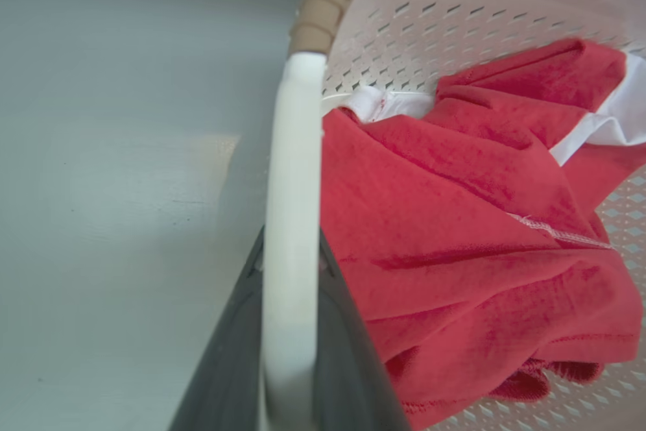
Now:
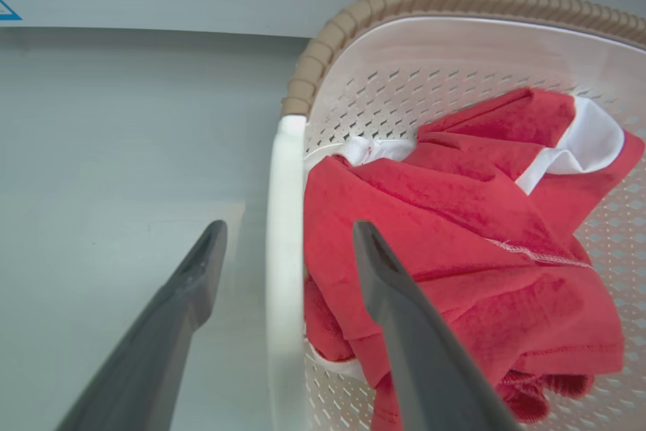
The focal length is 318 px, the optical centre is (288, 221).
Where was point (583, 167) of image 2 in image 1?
[627, 139]
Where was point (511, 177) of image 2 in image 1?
[546, 145]
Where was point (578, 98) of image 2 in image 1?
[630, 56]
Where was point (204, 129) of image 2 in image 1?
[188, 70]
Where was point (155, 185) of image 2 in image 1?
[131, 137]
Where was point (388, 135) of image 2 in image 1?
[404, 86]
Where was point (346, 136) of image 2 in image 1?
[355, 85]
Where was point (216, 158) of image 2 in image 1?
[202, 106]
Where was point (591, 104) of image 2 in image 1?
[644, 64]
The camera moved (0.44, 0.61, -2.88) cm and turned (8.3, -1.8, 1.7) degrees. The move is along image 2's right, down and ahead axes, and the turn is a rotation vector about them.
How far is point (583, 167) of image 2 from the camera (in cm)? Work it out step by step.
In image 1: (627, 139)
Lens distortion: too large to triangulate
Estimated depth ~ 20.2 cm
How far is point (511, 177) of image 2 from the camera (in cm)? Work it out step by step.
In image 1: (546, 145)
Lens distortion: too large to triangulate
Estimated depth ~ 19.1 cm
